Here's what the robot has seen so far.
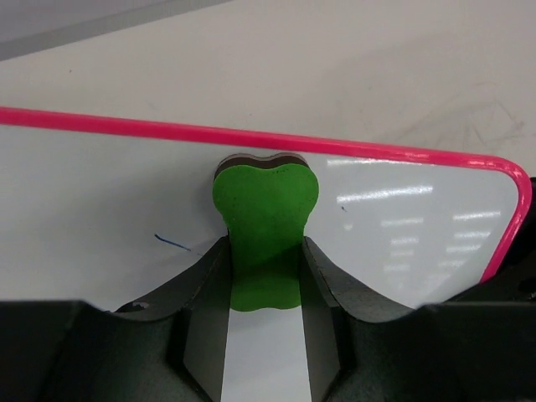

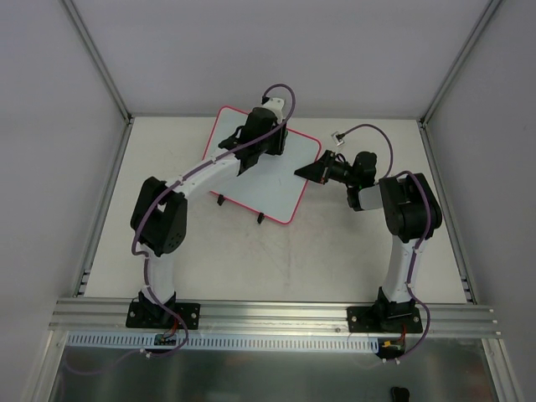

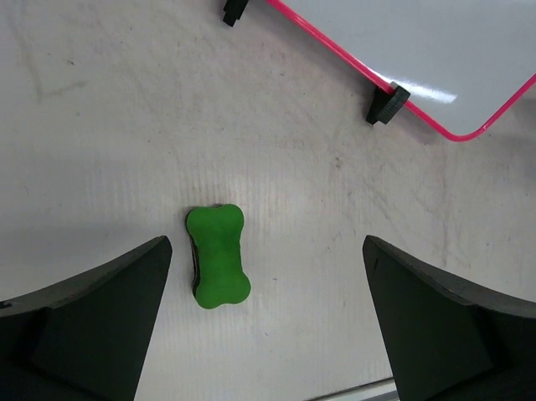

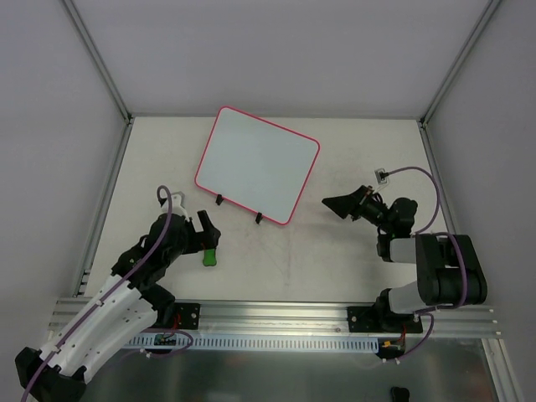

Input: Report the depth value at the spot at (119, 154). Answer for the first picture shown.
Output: approx. 0.137 m
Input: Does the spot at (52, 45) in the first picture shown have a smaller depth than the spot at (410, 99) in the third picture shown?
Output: no
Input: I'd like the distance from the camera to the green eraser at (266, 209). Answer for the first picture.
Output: approx. 0.130 m
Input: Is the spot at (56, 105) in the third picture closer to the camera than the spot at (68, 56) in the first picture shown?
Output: yes
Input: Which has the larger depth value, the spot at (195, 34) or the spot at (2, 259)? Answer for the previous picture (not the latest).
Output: the spot at (195, 34)
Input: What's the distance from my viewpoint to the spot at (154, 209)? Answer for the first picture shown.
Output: approx. 0.146 m
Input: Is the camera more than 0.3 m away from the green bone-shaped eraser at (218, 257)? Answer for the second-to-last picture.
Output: no
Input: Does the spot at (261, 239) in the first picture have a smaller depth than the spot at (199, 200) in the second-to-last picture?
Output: yes
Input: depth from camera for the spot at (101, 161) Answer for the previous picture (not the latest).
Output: approx. 0.218 m
